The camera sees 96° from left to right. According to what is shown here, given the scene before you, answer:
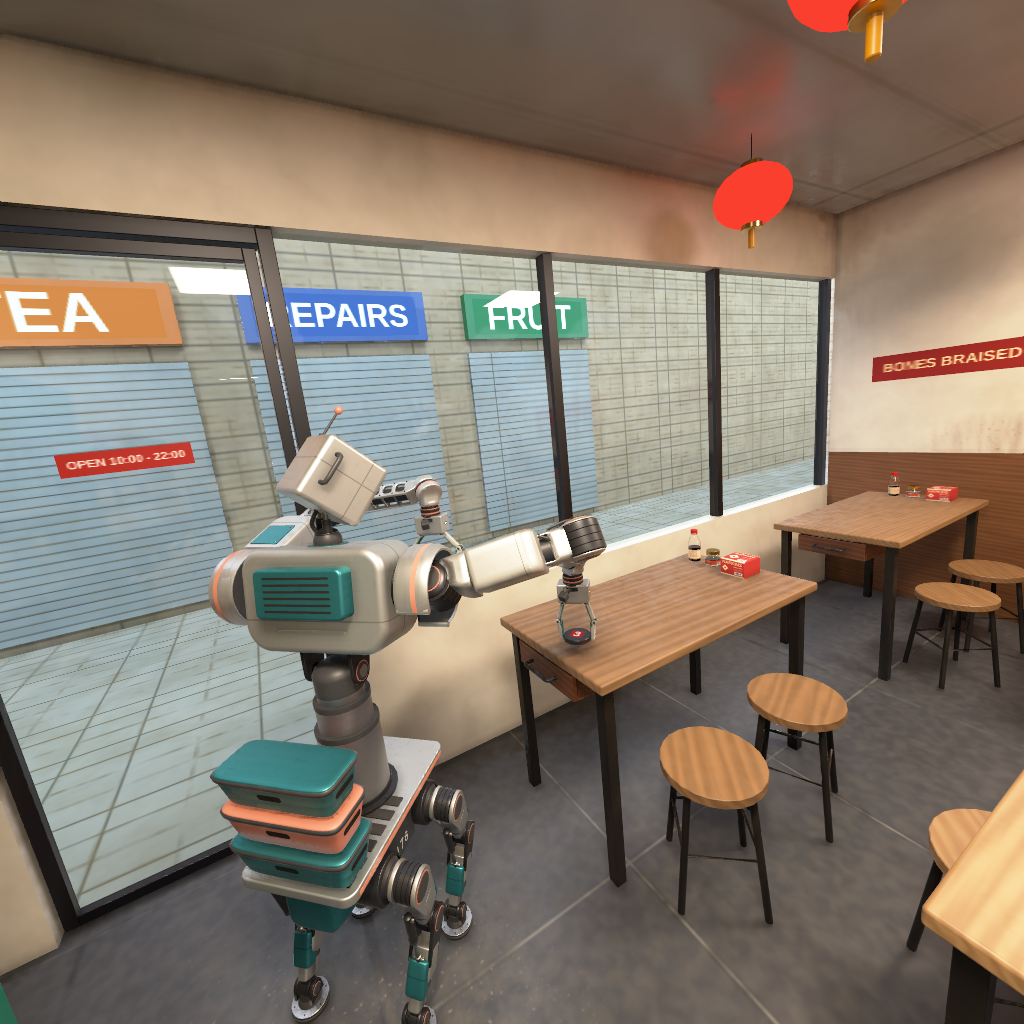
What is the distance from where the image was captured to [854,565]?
338.3 centimetres

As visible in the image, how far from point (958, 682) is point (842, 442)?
5.668 feet

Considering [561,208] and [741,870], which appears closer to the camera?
[741,870]

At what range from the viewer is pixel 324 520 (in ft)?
3.67

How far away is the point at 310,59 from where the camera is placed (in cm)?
135.6

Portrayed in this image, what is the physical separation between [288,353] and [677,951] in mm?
2194

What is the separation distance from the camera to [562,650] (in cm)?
148.1

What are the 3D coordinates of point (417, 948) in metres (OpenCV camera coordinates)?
(-0.233, 1.078, 1.126)

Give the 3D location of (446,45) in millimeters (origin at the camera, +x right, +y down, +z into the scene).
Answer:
(-195, -1391, 1360)

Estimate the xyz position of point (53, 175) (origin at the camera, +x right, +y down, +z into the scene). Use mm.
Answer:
(-1253, -920, 1247)

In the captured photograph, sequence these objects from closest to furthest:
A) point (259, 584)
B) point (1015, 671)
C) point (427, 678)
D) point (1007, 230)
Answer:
point (259, 584)
point (427, 678)
point (1015, 671)
point (1007, 230)

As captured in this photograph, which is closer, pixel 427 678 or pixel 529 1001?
pixel 529 1001

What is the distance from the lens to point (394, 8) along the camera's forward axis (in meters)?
1.22

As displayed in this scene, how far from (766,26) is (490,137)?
0.97 meters

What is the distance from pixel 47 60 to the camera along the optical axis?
1215mm

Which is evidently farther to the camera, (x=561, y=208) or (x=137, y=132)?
(x=561, y=208)

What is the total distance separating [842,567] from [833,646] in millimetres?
1083

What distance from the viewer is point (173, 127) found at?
1.36m

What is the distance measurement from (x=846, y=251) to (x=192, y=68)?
3.65m

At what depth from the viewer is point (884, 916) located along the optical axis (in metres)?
1.30

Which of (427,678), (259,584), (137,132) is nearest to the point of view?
(259,584)

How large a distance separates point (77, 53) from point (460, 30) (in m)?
1.05

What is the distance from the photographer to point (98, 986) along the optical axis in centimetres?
134.2
